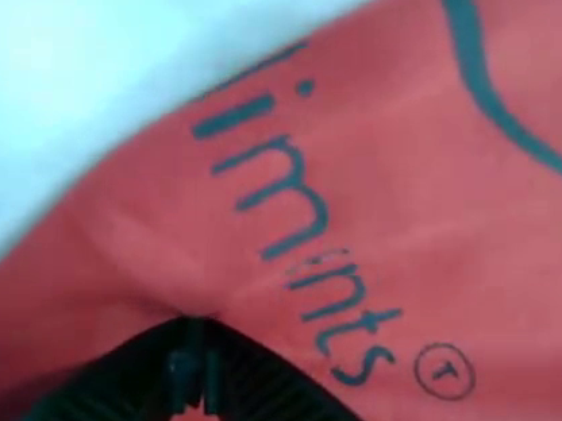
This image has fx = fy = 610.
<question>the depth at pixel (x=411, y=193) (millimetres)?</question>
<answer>120 millimetres.</answer>
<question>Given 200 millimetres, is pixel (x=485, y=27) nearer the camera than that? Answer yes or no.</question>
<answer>Yes.</answer>
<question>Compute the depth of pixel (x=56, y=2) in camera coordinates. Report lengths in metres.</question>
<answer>0.102 metres.</answer>
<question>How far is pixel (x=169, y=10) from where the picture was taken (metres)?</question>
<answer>0.106 metres.</answer>
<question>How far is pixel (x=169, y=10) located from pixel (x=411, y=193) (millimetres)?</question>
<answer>56 millimetres.</answer>
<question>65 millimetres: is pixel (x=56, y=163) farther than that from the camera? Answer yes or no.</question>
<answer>Yes.</answer>
